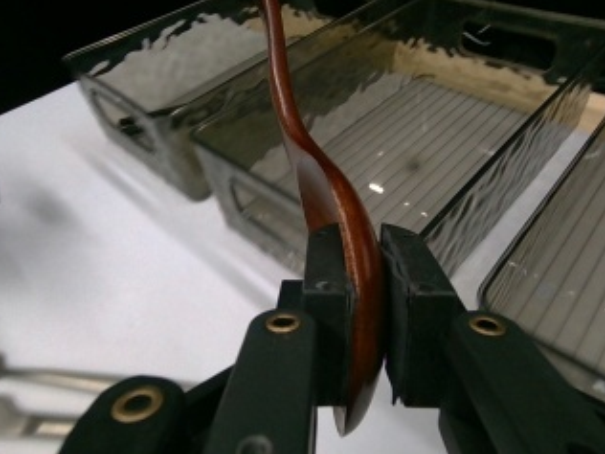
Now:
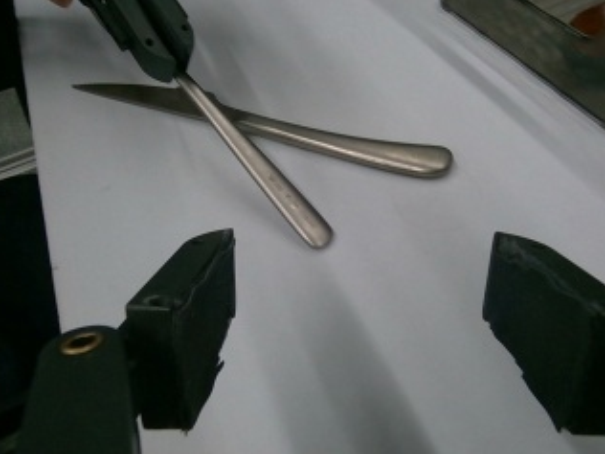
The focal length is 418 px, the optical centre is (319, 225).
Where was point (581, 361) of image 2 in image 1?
on the gripper
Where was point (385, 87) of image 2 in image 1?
[184, 336]
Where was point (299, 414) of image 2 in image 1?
out of view
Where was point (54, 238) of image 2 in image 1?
out of view
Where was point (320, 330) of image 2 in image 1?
out of view
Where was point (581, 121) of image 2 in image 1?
hidden
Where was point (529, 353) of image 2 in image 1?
on the gripper
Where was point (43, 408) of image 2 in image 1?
on the gripper
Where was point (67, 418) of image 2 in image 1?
on the gripper
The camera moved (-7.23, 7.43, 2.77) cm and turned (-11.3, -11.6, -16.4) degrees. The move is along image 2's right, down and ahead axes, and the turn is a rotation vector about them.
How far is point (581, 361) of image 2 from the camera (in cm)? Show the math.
Same point in image 1: it moves with the camera, so can't triangulate
Estimated depth ≈ 6.8 cm
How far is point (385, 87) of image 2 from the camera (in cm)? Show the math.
Same point in image 1: (184, 336)
Lens distortion: small
With the camera's turn undone = (184, 336) rotated by (11.3, 11.6, 16.4) degrees = (262, 221)
Shift in y = 221 − 87 = 134 px
Pixels from centre = 221 − 225 = -4 px
Depth = (focal length × move down − pixels from centre × move ahead) ÷ shift = (418 × 7.43 − (-4) × 2.77) ÷ 134 = (3105.74 − (-11.08)) ÷ 134 = 3116.82 ÷ 134 = 23.3 cm
